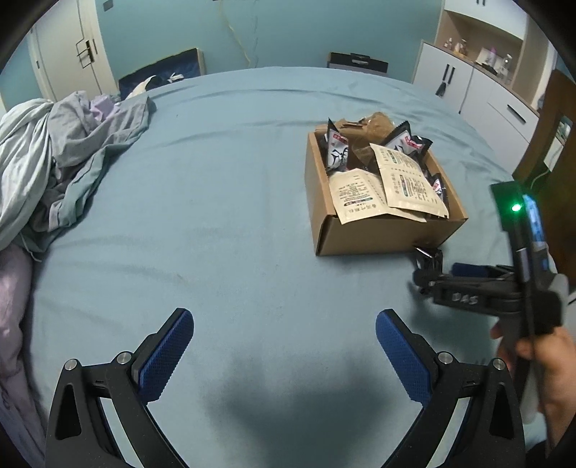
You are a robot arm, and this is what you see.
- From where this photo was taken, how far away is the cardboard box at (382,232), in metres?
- ~0.213 m
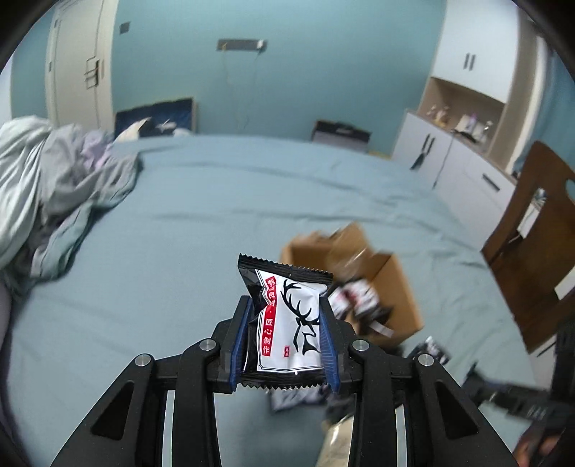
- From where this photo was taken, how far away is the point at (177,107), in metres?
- ~1.230 m
